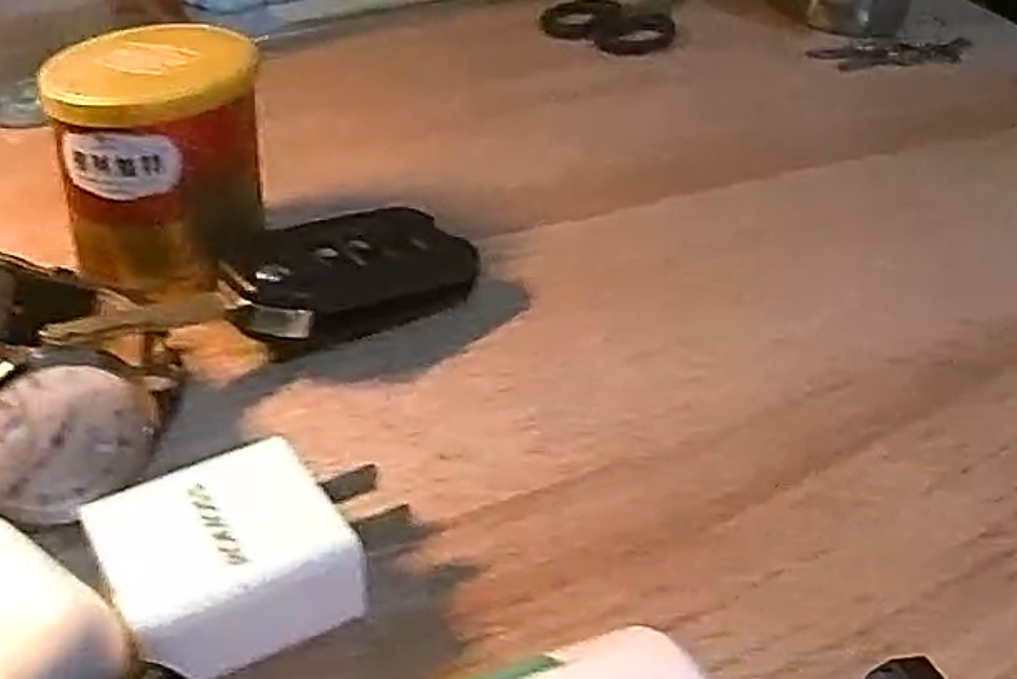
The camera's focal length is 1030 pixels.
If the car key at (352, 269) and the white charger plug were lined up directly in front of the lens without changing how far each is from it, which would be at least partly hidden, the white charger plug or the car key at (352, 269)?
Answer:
The car key
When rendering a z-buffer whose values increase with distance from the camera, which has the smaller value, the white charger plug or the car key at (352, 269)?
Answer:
The white charger plug
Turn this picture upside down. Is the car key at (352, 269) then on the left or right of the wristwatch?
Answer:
Left
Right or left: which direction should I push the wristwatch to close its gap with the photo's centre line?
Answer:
Right
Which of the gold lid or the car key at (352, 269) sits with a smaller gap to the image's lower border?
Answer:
The car key
